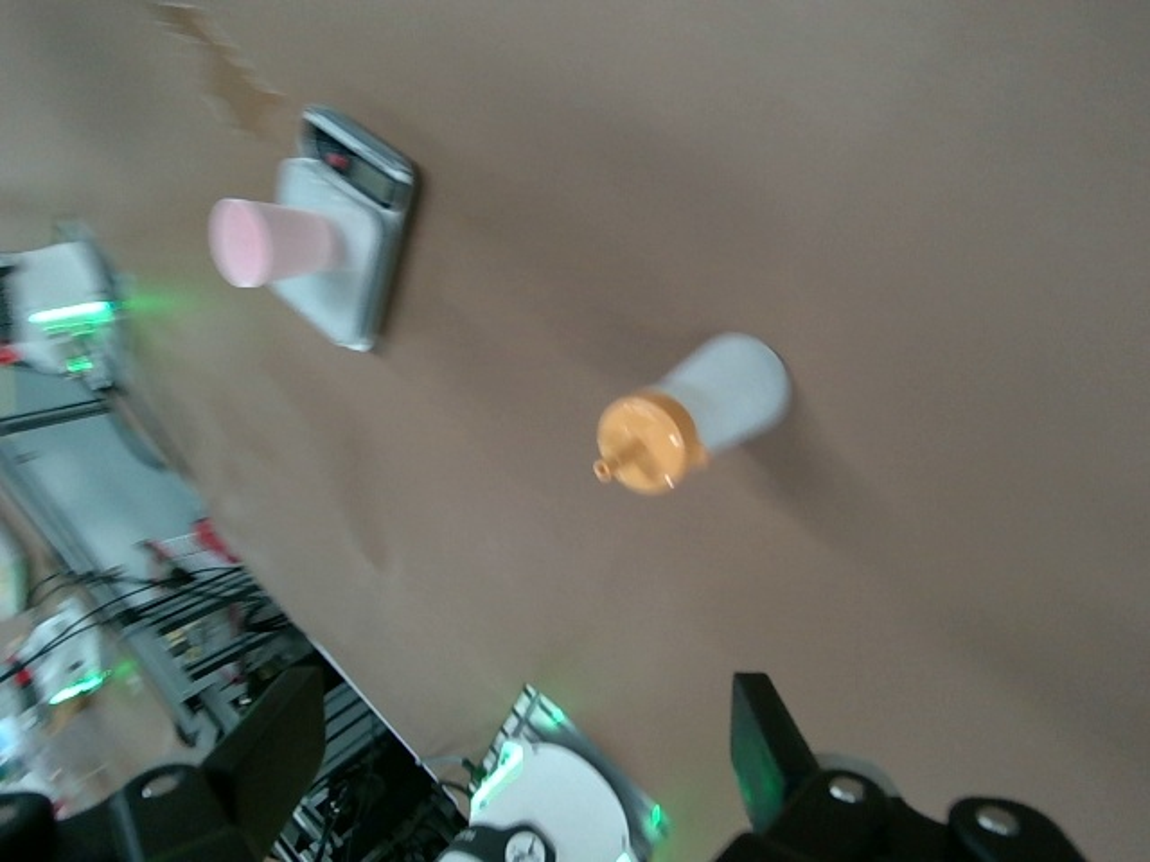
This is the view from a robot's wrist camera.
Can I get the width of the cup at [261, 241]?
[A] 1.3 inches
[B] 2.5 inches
B
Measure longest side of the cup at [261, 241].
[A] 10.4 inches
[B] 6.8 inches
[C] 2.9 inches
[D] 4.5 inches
D
